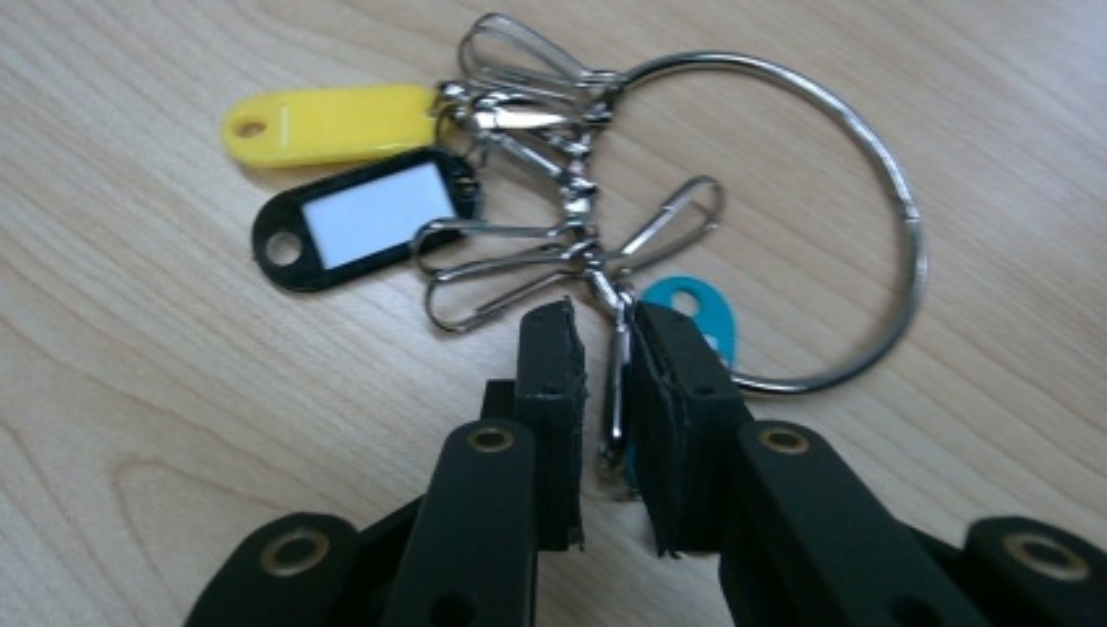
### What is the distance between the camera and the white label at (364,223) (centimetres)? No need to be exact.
It's roughly 12 cm from the lens.

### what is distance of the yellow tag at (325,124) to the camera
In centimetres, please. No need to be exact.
12 cm or so.

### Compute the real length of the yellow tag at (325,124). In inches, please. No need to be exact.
Approximately 2 in.

